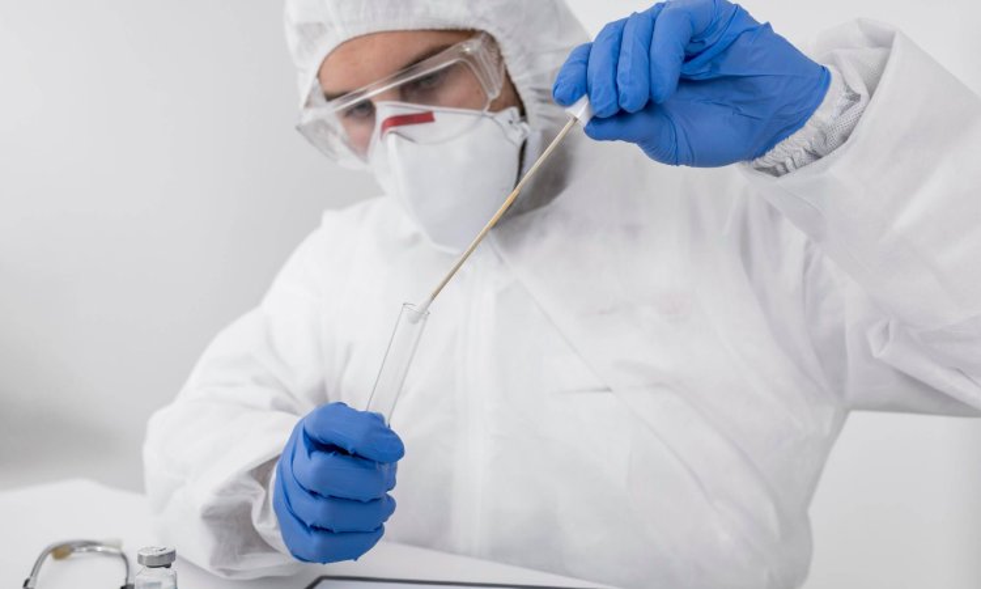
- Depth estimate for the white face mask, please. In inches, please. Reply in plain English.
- Looks like 34.2 in.
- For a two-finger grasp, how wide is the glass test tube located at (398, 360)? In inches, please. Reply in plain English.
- 0.6 in
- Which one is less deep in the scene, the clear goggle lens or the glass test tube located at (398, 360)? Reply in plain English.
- It looks like the glass test tube is nearer.
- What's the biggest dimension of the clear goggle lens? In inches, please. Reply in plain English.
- Maybe 6.0 in.
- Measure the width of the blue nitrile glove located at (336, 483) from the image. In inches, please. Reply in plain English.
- About 3.8 in, judging by the image.
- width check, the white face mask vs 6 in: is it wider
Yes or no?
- No
